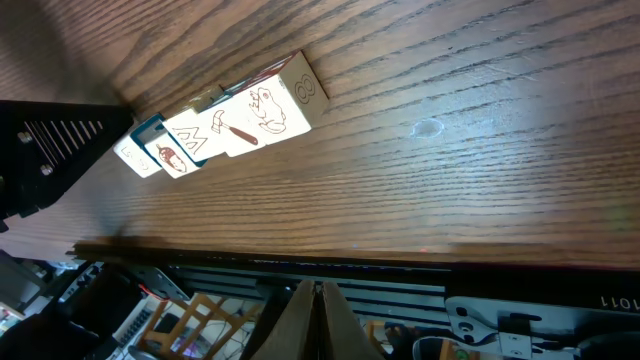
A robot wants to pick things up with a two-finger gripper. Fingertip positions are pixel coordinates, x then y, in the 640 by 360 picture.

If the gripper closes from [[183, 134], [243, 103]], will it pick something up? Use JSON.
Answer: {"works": false, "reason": "too_narrow"}

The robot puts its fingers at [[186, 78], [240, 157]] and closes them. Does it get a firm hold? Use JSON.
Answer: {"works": true}

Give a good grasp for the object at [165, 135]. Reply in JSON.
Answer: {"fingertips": [[183, 79], [240, 157]]}

